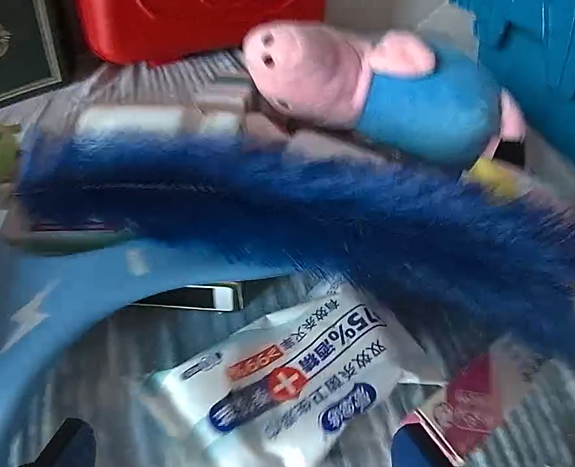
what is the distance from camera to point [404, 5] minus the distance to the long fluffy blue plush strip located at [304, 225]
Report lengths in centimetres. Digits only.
50
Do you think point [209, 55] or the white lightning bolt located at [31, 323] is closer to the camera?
white lightning bolt located at [31, 323]
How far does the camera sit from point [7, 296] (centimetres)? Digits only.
16
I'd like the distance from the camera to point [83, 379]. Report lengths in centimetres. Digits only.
16
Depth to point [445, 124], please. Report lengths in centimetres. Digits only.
25
